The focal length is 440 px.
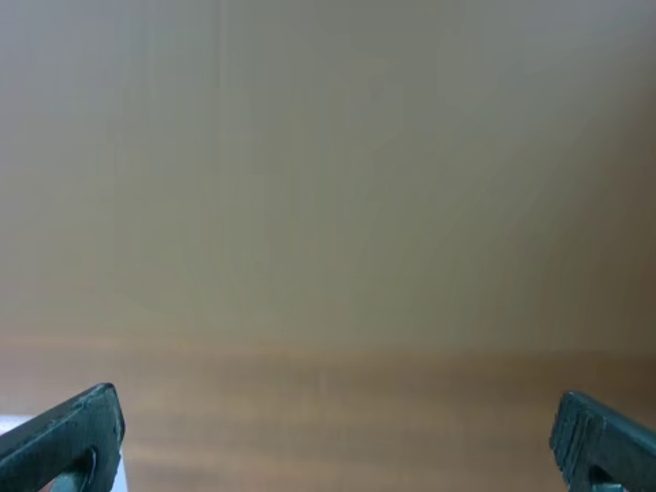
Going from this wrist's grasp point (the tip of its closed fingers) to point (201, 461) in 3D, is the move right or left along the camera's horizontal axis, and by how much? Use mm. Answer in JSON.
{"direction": "left", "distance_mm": 125}

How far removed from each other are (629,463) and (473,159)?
0.54 meters

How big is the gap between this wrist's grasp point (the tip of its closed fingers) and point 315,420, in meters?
0.42

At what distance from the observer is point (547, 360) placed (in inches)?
23.87

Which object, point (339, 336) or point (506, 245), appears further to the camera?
point (339, 336)

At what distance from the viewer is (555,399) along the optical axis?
51.7 centimetres

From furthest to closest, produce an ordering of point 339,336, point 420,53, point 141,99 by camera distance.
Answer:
point 339,336, point 141,99, point 420,53

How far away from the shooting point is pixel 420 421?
484 mm

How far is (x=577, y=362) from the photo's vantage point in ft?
1.96

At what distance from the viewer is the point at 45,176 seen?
2.070 feet

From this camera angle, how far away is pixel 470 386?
1.801ft

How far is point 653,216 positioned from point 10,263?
0.91 m

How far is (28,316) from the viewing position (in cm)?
69.5

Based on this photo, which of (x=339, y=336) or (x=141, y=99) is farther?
(x=339, y=336)

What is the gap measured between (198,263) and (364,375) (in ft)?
0.92

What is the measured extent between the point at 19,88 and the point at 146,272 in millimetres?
293

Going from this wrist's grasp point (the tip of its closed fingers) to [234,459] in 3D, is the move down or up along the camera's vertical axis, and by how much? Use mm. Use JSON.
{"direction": "down", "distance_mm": 172}

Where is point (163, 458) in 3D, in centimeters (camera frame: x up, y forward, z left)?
(-20.6, 43.4, 15.9)

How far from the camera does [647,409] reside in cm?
49.6

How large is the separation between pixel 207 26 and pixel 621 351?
2.343 feet

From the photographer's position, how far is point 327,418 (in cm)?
49.0

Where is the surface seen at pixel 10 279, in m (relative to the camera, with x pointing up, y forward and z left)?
(-0.050, 0.681, 0.477)

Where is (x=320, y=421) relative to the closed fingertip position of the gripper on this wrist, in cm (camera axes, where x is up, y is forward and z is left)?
(-15.8, 39.2, 1.1)

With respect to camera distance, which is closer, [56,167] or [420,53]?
[420,53]

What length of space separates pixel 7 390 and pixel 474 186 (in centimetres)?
64.0

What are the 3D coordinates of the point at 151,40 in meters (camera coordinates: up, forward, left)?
(0.260, 0.565, 0.223)

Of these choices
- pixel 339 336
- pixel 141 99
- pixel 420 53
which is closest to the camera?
pixel 420 53
